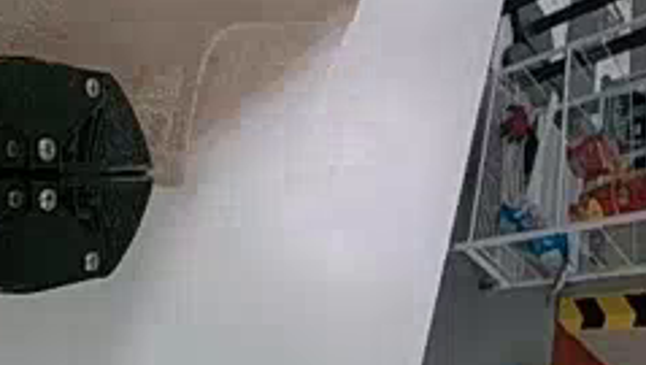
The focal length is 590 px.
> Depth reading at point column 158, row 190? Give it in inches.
Roughly 11.7in
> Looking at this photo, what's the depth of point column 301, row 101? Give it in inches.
Roughly 15.0in
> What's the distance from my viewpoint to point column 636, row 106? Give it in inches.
Roughly 95.7in
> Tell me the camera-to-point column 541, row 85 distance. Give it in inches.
Roughly 97.4in
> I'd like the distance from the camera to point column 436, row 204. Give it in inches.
Roughly 17.5in
